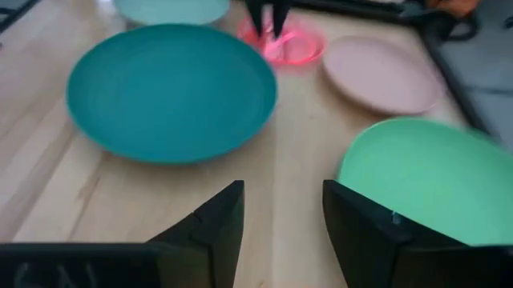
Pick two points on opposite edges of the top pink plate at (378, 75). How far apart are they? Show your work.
True size ~ 19.6 cm
Opposite edges: (328, 50), (434, 102)
Size in pixels = sqrt((434 - 328)**2 + (102 - 50)**2) = 118 px
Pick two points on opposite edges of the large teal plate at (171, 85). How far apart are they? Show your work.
True size ~ 24.6 cm
Opposite edges: (67, 94), (276, 94)
Size in pixels = 276 - 67 = 209 px
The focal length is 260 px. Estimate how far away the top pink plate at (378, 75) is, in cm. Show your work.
Distance = focal length * true size / size in pixels = 260 * 19.6 / 118 = 43.2 cm
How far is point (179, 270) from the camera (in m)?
0.041
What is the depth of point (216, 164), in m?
0.302
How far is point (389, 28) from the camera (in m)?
0.562
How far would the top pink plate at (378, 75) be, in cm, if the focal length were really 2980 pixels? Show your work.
Distance = focal length * true size / size in pixels = 2980 * 19.6 / 118 = 495.0 cm
